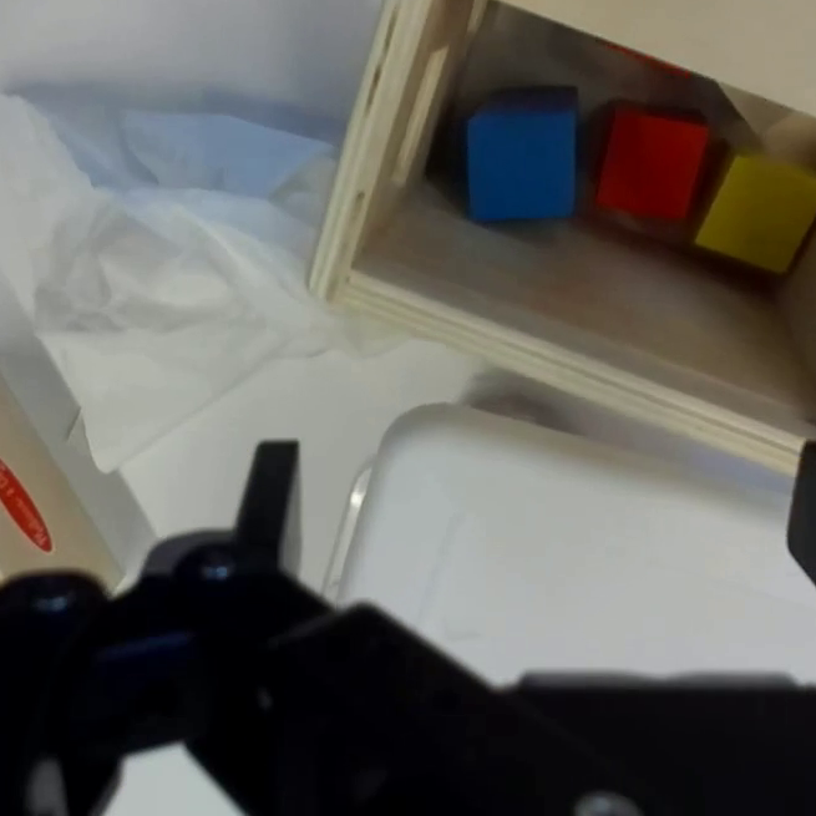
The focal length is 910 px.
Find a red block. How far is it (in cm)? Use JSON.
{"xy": [653, 162], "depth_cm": 28.3}
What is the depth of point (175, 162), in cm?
31.6
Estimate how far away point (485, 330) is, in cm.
20.8
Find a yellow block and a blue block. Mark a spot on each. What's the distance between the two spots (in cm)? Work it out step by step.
Yellow block: pixel (764, 212), depth ~ 28.5 cm
Blue block: pixel (522, 156), depth ~ 26.1 cm
Offset in the image plane ~ 8.0 cm
Depth offset = 28.5 - 26.1 = 2.4 cm
Straight-line distance = sqrt(offset in the image plane**2 + depth offset**2) = sqrt(8.0**2 + 2.4**2) = 8.4 cm
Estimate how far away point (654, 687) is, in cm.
9.7
